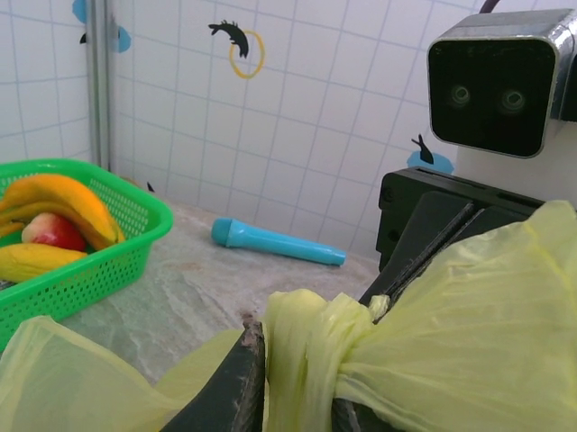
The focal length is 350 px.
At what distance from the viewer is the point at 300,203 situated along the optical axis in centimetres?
73.8

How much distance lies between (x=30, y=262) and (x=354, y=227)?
54.8 centimetres

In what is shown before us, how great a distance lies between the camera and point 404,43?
0.582 meters

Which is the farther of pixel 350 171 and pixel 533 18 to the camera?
pixel 350 171

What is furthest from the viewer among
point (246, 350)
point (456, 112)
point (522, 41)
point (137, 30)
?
point (137, 30)

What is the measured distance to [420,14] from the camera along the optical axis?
561mm

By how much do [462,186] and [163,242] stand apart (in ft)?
1.691

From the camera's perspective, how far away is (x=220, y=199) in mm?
776

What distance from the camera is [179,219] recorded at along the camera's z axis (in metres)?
0.651

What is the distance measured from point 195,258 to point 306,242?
0.187m

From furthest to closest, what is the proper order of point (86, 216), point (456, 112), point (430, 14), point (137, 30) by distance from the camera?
point (137, 30) → point (430, 14) → point (86, 216) → point (456, 112)

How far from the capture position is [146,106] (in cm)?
72.4

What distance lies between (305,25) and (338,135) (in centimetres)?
19.7

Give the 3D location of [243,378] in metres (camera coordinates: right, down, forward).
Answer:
(-0.008, 0.030, 0.066)

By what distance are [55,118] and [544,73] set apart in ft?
2.469

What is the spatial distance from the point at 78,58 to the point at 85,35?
4.5cm

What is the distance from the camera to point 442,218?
0.426 ft

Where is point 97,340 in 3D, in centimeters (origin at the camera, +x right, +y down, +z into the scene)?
(-21.2, 13.7, 39.1)

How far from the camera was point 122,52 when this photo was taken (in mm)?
688

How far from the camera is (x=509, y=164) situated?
0.140 metres

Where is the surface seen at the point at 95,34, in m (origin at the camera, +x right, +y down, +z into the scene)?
(-0.360, -0.343, 0.653)

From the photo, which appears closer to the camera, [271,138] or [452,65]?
[452,65]

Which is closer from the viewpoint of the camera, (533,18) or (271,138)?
(533,18)
